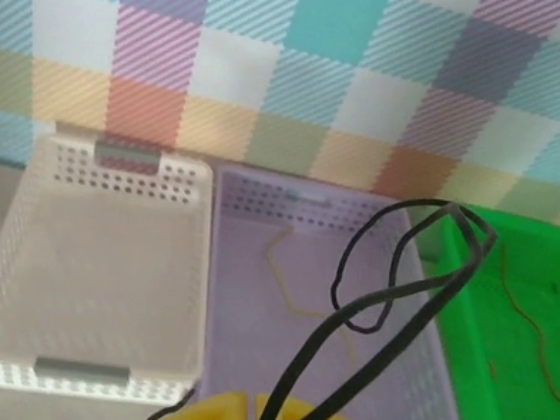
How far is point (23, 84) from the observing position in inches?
24.82

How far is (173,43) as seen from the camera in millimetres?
597

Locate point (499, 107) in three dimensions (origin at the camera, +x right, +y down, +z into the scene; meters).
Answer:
(0.253, -0.119, 0.661)

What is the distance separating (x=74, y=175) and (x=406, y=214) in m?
0.428

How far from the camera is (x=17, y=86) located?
0.632 m

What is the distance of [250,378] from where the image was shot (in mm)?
600

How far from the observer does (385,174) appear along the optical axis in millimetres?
734

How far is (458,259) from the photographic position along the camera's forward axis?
2.257 feet

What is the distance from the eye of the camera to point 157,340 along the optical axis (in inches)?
23.44

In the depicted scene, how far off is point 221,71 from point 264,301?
10.78 inches

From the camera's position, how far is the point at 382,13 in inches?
22.71

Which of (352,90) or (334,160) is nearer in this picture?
(352,90)

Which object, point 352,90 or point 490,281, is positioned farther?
point 490,281

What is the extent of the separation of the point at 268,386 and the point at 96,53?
0.409 meters

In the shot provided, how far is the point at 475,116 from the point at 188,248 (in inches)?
14.88

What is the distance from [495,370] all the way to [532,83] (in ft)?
1.144

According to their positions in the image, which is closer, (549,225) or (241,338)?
(241,338)

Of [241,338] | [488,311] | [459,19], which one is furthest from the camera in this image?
[488,311]

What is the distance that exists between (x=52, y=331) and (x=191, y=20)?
35.4cm

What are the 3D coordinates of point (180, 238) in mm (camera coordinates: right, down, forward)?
(-126, 36, 700)

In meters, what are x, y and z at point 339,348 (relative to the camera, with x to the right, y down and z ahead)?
(0.070, 0.162, 0.661)

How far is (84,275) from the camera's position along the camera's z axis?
62.2 centimetres

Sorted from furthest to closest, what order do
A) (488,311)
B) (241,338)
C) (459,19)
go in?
(488,311), (241,338), (459,19)
